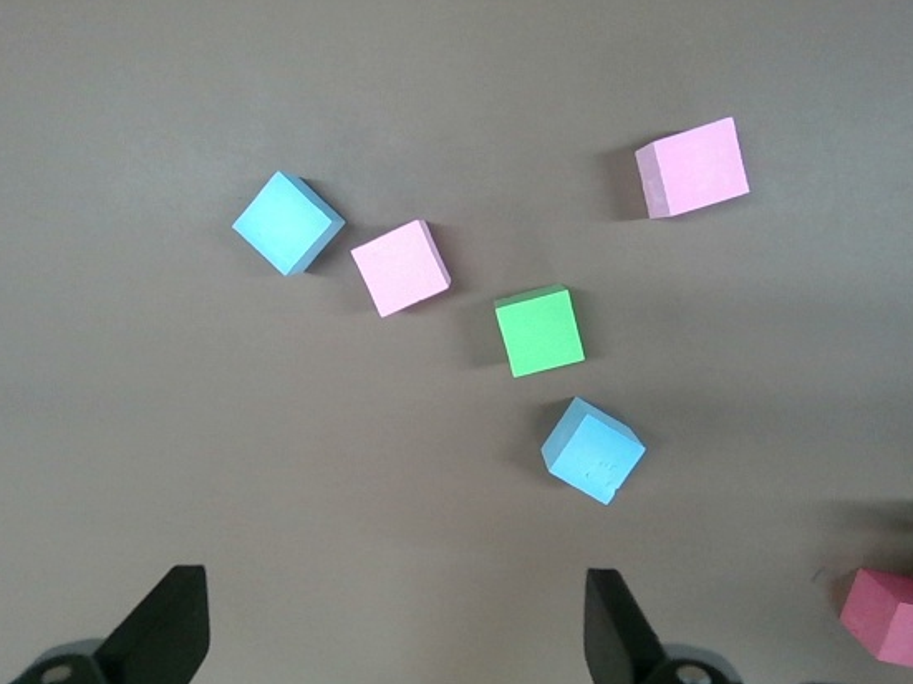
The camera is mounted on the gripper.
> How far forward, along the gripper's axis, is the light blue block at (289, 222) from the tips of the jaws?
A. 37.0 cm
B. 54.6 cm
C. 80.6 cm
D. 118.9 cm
A.
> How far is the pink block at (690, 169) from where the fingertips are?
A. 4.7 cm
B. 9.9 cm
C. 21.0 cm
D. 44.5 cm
D.
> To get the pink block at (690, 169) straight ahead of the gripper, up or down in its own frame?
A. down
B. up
B.
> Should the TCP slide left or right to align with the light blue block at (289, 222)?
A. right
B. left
B.
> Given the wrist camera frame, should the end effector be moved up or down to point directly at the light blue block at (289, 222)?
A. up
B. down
A.
